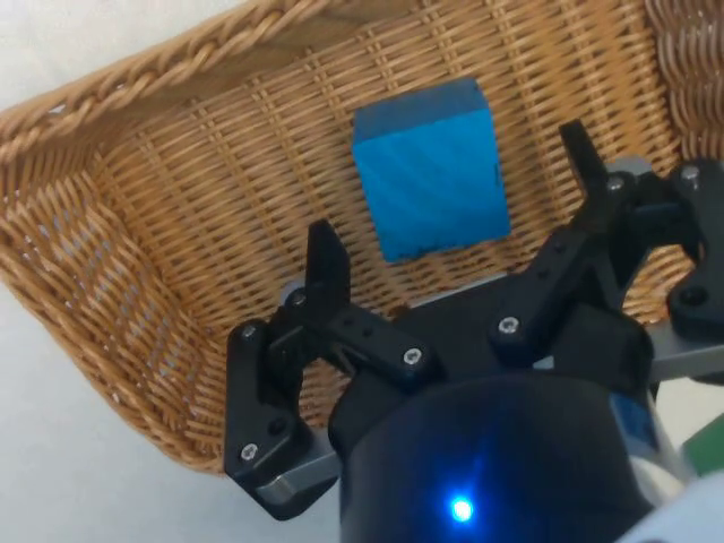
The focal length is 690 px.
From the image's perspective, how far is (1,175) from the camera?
26.3cm

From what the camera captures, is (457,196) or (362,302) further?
(362,302)

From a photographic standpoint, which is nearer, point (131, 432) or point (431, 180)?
point (431, 180)

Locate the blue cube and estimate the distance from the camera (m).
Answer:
(432, 166), 0.248 m

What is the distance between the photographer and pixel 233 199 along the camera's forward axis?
0.313 metres

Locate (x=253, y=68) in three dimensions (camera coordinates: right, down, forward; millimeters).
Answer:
(-43, -84, 270)

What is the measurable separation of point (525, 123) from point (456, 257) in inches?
2.71

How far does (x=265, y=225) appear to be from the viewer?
318mm

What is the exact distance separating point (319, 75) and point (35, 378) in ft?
0.779

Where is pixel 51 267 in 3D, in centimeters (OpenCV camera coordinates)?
(-12.9, -0.7, 28.7)

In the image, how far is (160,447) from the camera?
32.8cm

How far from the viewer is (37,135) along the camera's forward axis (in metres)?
0.249

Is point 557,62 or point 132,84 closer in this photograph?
point 132,84

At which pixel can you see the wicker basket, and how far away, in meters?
[136, 226], 0.321 meters

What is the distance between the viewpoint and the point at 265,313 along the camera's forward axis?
1.122ft

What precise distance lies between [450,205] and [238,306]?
0.439ft

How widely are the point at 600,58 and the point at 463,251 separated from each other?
10.1 centimetres

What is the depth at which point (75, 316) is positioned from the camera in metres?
0.294

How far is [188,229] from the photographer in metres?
0.320
